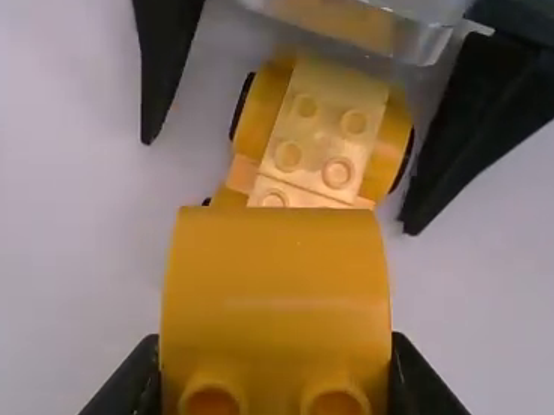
(1) Estimate the distance between the camera and pixel 411,364.
1: 0.083 m
2: 0.051 m
Solution: 1
(2) I'd like the distance from the camera to pixel 166,191.
1: 0.109 m
2: 0.218 m
3: 0.309 m
4: 0.154 m
Solution: 2
(3) Is it more than 0.06 m from the camera to pixel 179,259?
1: Yes
2: No
Solution: 1
(4) Work out how far pixel 304,80 is from pixel 166,191.
1: 0.301 m
2: 0.070 m
3: 0.145 m
Solution: 2
(5) Which is farther from the spot the photo was taken from, pixel 304,80 or pixel 54,369?
1: pixel 304,80
2: pixel 54,369
Solution: 2
(6) Give me the depth of pixel 384,385.
1: 0.127 m
2: 0.082 m
Solution: 2
(7) is the camera less than 0.39 m away from pixel 539,379
1: No
2: Yes
Solution: 2
(8) How far is it from pixel 384,385 over to pixel 411,364 (m)?
Solution: 0.005 m
